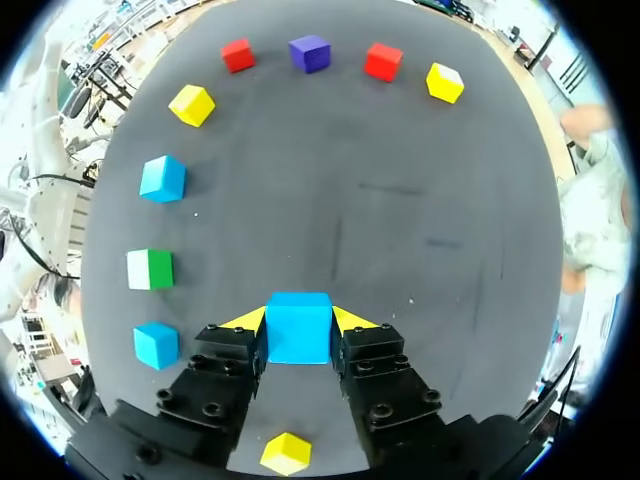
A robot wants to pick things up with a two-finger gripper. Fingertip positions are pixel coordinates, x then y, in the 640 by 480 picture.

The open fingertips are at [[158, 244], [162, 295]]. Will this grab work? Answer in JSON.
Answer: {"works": true}

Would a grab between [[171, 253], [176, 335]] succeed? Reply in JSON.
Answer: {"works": false, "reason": "blocked"}

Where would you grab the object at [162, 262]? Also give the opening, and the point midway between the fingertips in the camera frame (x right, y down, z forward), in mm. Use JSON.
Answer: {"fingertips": [[135, 240], [186, 302]], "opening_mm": 83, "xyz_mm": [-127, 30, 144]}

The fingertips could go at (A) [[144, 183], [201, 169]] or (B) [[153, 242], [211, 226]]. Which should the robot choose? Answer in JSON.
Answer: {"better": "A", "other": "misses"}

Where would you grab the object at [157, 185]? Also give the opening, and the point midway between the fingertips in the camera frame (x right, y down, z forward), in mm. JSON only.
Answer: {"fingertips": [[144, 203], [195, 183]], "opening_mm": 64, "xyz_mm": [-122, -34, 154]}

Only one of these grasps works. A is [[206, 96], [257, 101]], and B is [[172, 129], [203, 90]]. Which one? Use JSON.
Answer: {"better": "B", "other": "finger_hits_object"}

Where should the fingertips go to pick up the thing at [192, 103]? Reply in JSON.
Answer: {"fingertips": [[180, 138], [223, 88]]}

